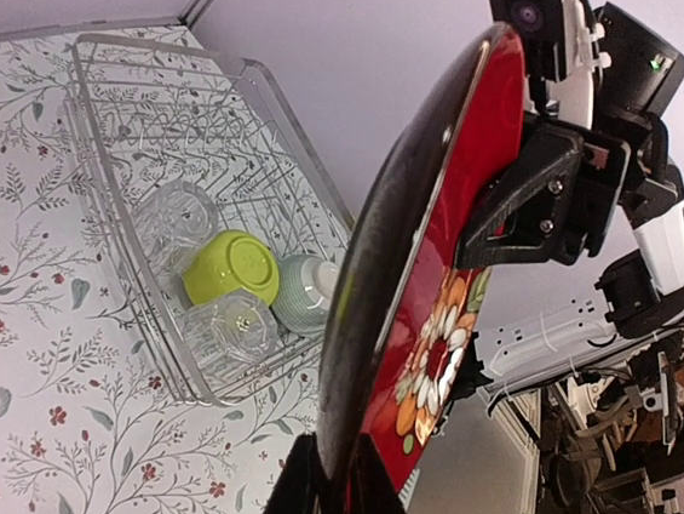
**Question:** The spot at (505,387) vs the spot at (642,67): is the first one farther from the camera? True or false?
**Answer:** True

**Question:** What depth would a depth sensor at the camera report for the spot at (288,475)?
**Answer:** 7.4 centimetres

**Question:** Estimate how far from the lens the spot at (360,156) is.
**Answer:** 71.2 centimetres

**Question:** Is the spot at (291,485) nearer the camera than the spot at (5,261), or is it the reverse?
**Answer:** The spot at (291,485)

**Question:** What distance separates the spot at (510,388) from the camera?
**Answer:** 82.6 centimetres

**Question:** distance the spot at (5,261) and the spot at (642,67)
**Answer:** 51.1 centimetres

